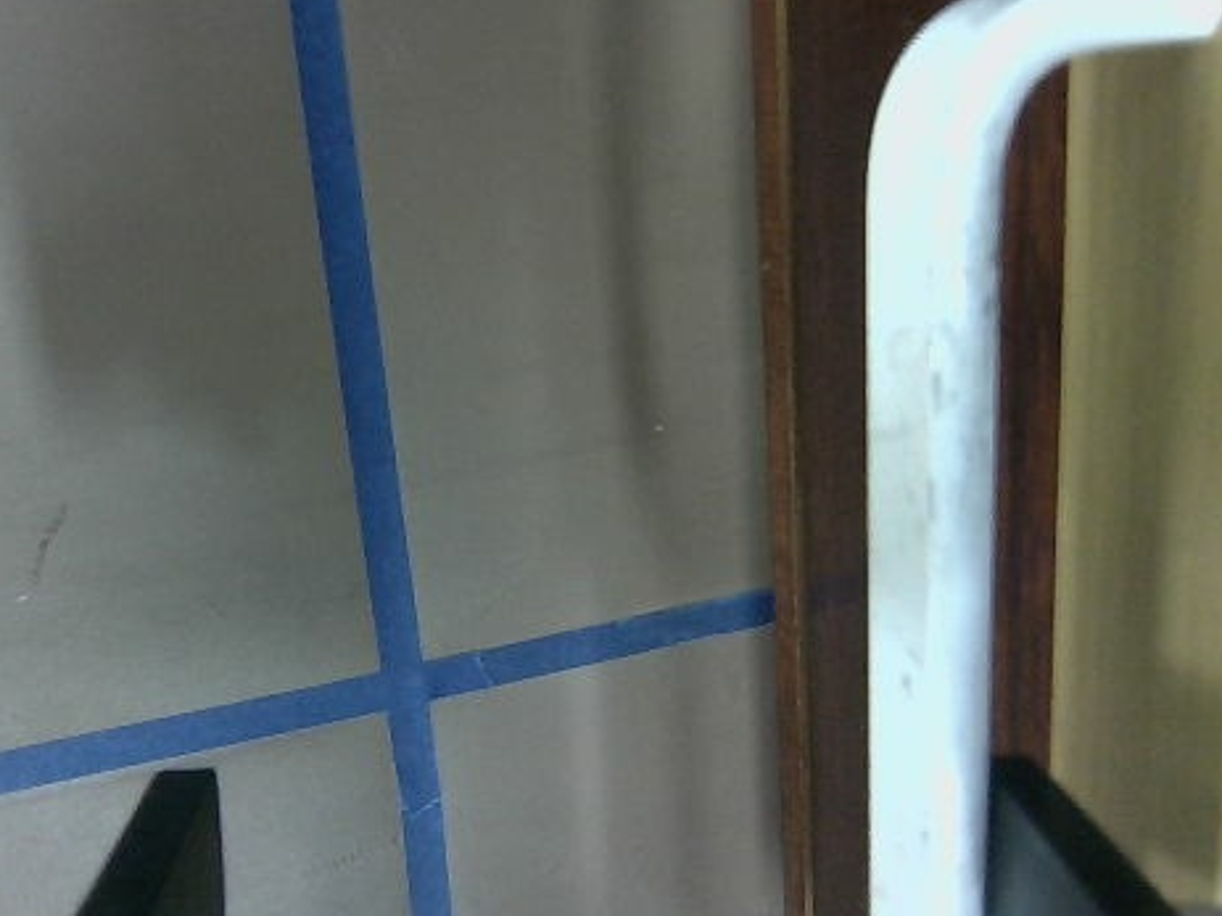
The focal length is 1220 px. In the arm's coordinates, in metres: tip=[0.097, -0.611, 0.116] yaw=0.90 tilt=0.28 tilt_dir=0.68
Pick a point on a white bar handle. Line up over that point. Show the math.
White bar handle: pixel (964, 75)
Spot straight below the gripper: (398, 518)
Gap right in the picture ~ 0.040 m
Gap up in the picture ~ 0.090 m
Picture right, in the arm's axes = (cos(yaw), sin(yaw)) = (cos(0.90), sin(0.90)) = (0.622, 0.783)
Picture up, in the arm's axes = (-sin(yaw), cos(yaw)) = (-0.783, 0.622)
Move = gap right * picture right + gap up * picture up = 0.040 * (0.622, 0.783) + 0.090 * (-0.783, 0.622) = (-0.046, 0.087) m
New position = tip + move = (0.097, -0.611) + (-0.046, 0.087) = (0.051, -0.524) m
Distance to move = sqrt((-0.046)**2 + 0.087**2) = 0.098 m
Lined up already (within 0.02 m)? 0.098 >= 0.02, so no
